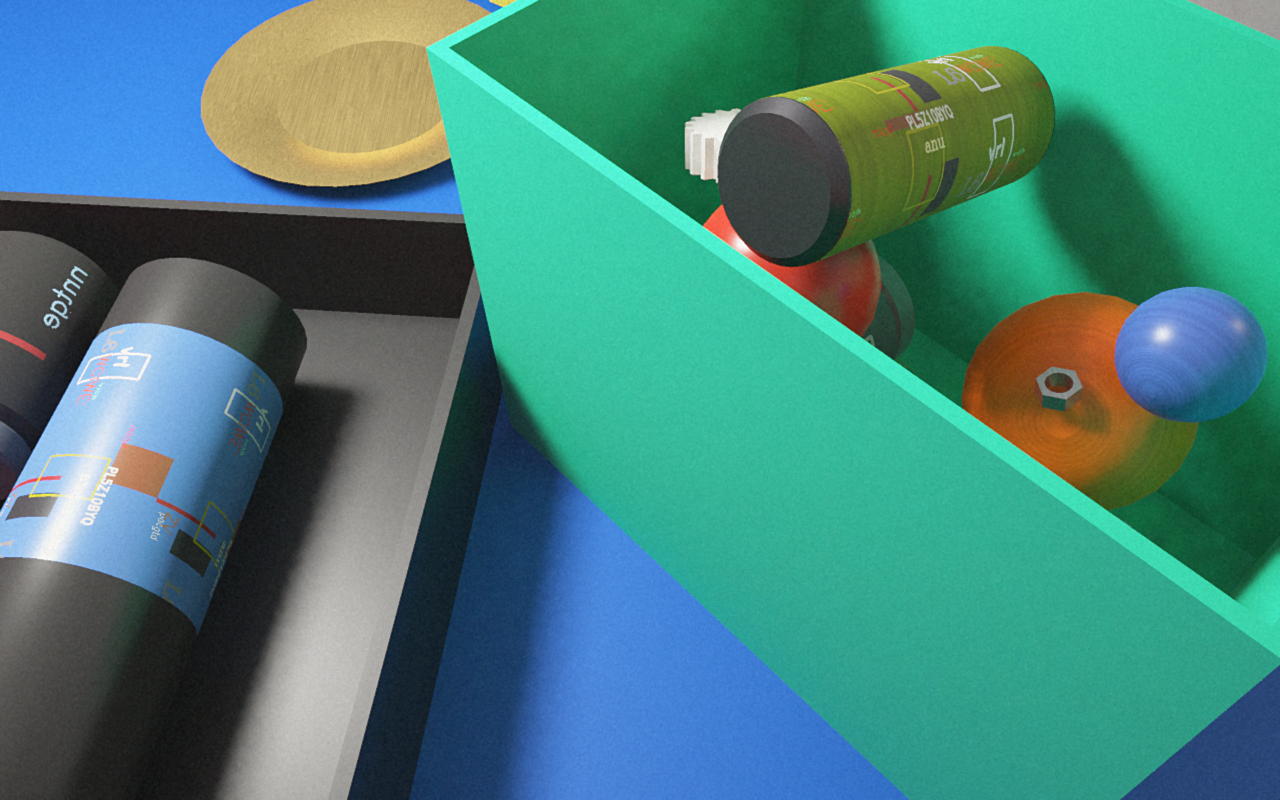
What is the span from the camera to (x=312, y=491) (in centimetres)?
50.0

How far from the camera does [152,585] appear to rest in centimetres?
39.7

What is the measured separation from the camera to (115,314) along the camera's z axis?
0.46m

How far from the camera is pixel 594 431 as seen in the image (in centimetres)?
43.8

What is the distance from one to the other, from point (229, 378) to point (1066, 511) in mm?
354

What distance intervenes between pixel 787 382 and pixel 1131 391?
0.12 meters

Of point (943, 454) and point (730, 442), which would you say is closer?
point (943, 454)

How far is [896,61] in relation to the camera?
45.5 cm

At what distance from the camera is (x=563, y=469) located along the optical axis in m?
0.50

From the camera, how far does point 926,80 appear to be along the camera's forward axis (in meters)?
0.34

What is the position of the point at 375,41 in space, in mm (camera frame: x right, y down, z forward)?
(-185, -250, 721)

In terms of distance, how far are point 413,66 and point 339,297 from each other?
22.2 cm

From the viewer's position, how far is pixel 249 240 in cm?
53.2

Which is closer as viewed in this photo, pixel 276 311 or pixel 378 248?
pixel 276 311

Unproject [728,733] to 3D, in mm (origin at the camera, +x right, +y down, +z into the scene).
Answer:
(37, 138, 427)

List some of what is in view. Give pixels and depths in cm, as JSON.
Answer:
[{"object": "ball", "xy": [1191, 354], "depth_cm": 30.8}, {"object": "nut", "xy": [1058, 380], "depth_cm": 35.0}]

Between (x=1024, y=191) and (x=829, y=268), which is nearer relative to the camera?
(x=829, y=268)

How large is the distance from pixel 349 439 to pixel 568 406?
138 millimetres
